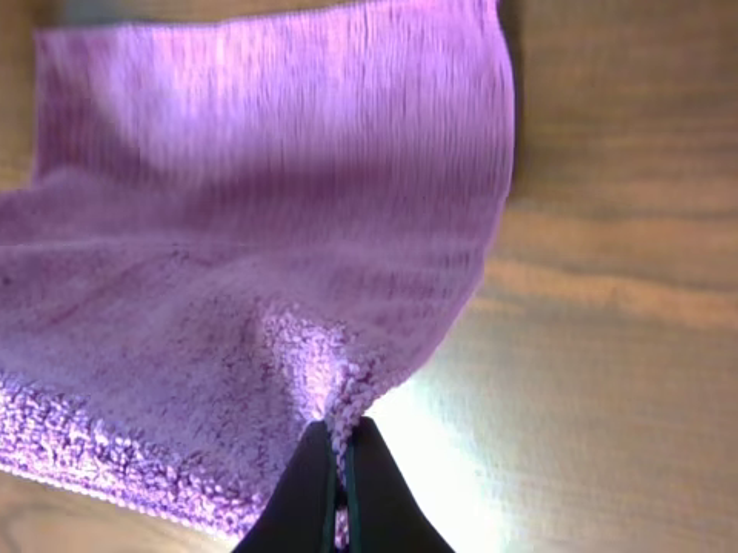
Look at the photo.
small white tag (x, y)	No small white tag in view.
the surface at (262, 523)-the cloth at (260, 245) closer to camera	The surface at (262, 523).
